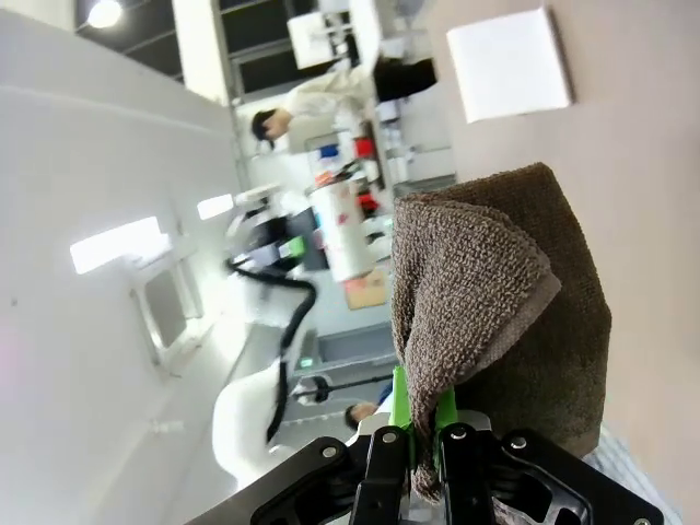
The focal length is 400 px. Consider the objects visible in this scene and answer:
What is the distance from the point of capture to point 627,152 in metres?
0.262

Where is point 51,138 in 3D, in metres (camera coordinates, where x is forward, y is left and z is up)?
(1.730, 1.651, 0.769)

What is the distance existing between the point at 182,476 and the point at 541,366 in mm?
2858

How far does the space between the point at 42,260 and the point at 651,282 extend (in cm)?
221.4

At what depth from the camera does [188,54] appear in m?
5.080

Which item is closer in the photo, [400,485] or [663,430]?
[400,485]

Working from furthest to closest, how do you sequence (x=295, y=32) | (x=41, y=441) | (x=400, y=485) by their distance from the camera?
(x=295, y=32) > (x=41, y=441) > (x=400, y=485)

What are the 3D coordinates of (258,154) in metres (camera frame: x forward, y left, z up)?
(5.611, 1.262, 1.764)

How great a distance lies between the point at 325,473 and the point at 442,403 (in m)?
0.042

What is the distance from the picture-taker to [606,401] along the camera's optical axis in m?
0.358

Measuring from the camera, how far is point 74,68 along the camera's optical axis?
6.360 ft

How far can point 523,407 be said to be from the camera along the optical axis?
140 millimetres

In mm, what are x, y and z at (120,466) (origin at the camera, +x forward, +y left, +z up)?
(1792, 1239, -1063)

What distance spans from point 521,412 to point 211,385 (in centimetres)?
342.5

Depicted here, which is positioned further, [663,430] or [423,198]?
[663,430]

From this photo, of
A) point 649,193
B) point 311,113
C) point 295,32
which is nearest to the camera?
point 649,193

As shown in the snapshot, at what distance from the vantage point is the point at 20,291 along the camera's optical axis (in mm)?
1405

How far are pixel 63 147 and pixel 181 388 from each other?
6.124 ft

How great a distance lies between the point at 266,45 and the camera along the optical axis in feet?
17.556

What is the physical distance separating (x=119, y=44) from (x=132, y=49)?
0.955ft

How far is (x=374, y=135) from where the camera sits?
1936 millimetres

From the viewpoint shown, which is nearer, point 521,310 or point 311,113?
point 521,310

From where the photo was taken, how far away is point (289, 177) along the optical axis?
5.698m
